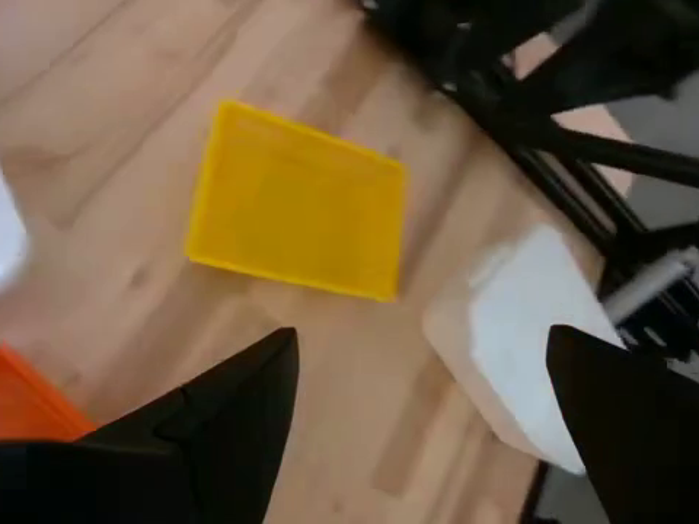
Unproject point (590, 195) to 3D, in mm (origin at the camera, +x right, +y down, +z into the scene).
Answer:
(303, -83, 572)

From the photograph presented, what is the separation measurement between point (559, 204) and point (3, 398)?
55.1 cm

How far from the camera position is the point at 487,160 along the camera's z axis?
1.683ft

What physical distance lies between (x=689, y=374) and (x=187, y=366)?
2.343ft

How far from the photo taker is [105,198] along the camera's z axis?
336 millimetres

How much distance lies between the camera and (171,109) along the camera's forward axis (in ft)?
1.197

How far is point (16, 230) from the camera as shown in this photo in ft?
0.749

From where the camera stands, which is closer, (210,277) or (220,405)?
(220,405)

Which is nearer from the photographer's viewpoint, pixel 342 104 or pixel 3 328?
pixel 3 328

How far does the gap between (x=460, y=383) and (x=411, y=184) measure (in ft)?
0.658

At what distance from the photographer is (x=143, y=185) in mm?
349

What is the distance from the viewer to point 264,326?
1.227 feet

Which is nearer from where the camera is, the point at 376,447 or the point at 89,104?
the point at 89,104

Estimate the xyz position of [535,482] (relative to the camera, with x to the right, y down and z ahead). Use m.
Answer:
(0.196, 0.233, 0.482)

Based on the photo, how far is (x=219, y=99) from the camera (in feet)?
1.256

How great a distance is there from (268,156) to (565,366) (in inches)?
12.80

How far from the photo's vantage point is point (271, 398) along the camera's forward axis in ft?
0.284

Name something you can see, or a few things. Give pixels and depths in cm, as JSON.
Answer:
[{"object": "yellow basket", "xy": [299, 201], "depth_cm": 40.1}]
